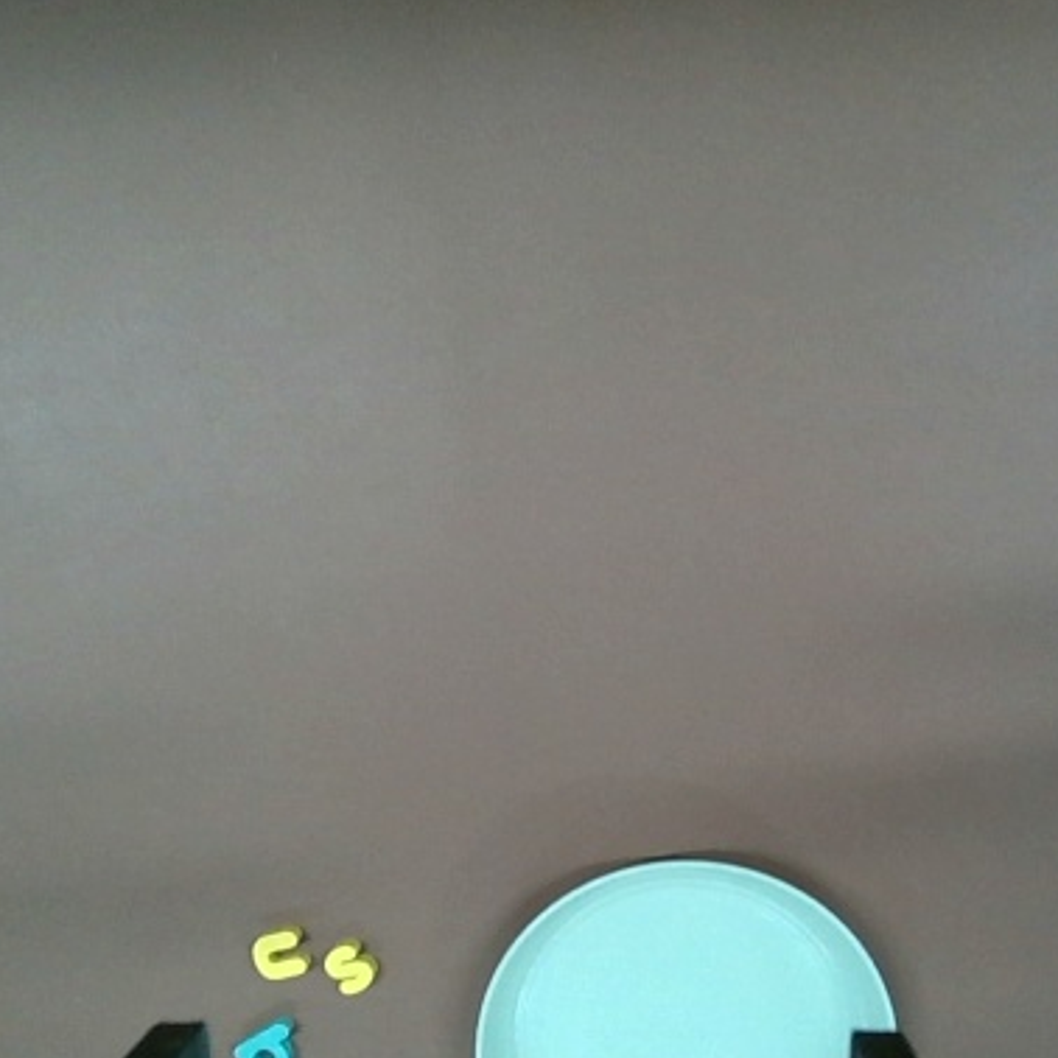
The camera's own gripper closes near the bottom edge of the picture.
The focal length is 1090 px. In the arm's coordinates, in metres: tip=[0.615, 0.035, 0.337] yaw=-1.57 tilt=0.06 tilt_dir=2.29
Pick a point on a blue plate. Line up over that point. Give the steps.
Blue plate: at (670, 1017)
Where the gripper would land: (611, 676)
Offset right in the picture ≈ 0.026 m
Offset up in the picture ≈ -0.169 m
Picture right, in the arm's axes = (cos(yaw), sin(yaw)) = (cos(-1.57), sin(-1.57)) = (0.001, -1.000)
Picture up, in the arm's axes = (-sin(yaw), cos(yaw)) = (1.000, 0.001)
Move = offset right × picture right + offset up × picture up = 0.026 × (0.001, -1.000) + (-0.169) × (1.000, 0.001) = (-0.169, -0.026) m
New position = tip + move = (0.615, 0.035) + (-0.169, -0.026) = (0.446, 0.009) m
Distance to move = √((-0.169)² + (-0.026)²) = 0.171 m
Lined up before moving (within 0.02 m)? 0.171 ≥ 0.02, so no
